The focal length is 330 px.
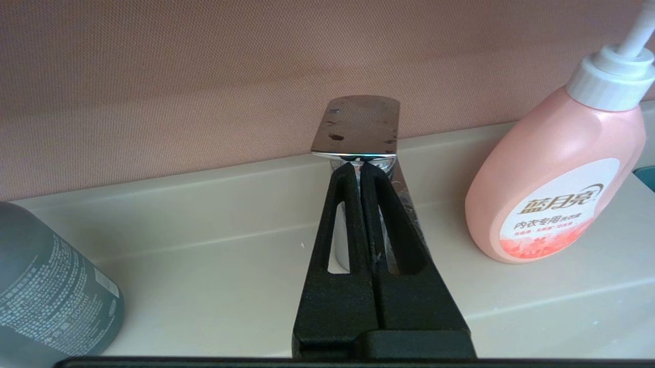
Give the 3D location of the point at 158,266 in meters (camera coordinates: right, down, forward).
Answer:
(-0.150, 0.068, 0.291)

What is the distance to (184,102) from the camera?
210mm

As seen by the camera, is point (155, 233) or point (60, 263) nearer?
point (60, 263)

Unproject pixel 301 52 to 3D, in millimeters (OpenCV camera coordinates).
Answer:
(-16, -84, 202)

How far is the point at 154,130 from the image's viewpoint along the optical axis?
0.718 ft

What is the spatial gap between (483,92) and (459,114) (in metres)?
0.02

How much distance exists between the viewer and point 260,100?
0.22m

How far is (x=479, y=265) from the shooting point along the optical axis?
0.916ft

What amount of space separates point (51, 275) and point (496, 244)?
0.969ft

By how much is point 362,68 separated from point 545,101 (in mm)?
115

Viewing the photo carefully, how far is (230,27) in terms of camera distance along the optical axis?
0.18m

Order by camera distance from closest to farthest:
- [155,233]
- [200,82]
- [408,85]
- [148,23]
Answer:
[148,23], [200,82], [408,85], [155,233]

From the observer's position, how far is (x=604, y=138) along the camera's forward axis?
186mm

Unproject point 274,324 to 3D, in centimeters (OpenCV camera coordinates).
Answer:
(-4.2, 10.6, 26.0)

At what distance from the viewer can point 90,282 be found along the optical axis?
219 millimetres

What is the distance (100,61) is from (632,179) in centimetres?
45.7

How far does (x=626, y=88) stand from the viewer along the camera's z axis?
0.17m

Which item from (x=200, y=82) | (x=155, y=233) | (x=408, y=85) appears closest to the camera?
(x=200, y=82)

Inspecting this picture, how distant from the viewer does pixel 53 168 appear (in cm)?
22.7

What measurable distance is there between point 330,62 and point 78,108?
6.16 inches

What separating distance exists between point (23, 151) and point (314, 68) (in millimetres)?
197

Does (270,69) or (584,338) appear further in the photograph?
(584,338)

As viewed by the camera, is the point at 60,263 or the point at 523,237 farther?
the point at 523,237
